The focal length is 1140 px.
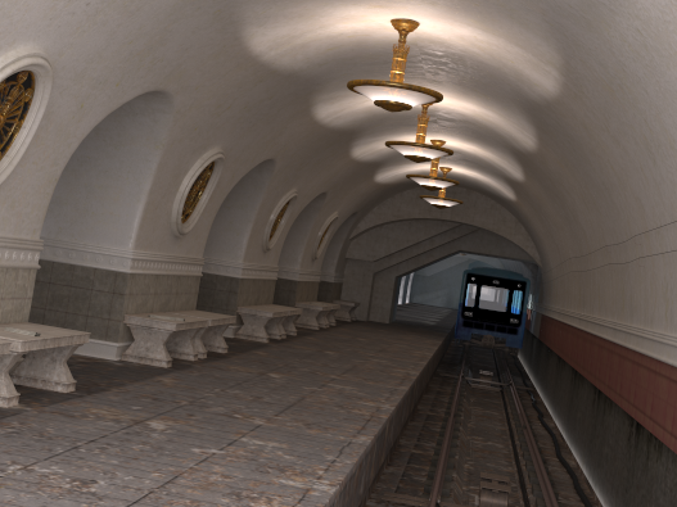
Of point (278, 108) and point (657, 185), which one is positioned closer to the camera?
point (657, 185)

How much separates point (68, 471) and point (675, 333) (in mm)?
5756

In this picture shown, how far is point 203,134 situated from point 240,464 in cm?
638

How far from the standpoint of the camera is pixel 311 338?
2156cm

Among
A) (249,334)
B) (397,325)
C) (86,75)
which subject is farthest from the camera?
(397,325)

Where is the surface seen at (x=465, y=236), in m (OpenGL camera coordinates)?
(3.68, 0.50, -33.17)

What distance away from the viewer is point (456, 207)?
3076 cm

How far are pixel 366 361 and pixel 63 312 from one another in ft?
21.0

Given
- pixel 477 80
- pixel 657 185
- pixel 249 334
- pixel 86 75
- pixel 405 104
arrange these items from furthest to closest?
pixel 249 334 → pixel 477 80 → pixel 405 104 → pixel 657 185 → pixel 86 75

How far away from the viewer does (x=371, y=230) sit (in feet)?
105

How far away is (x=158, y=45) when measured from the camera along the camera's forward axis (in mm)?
10085

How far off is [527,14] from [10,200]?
182 inches

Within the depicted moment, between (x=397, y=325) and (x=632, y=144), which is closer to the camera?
(x=632, y=144)

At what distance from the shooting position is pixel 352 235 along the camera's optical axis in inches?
1224

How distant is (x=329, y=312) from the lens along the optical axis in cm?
2754

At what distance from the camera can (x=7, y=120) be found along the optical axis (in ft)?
28.1

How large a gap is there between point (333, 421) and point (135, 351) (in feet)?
10.7

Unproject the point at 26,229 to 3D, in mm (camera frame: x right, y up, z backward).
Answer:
(-2660, 209, -9661)

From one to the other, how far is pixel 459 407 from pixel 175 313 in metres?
9.40

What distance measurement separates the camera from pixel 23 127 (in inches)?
347

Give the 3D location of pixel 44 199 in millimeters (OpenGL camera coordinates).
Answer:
(-2565, 471, -9872)

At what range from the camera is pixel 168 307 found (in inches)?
574

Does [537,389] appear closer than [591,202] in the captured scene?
No
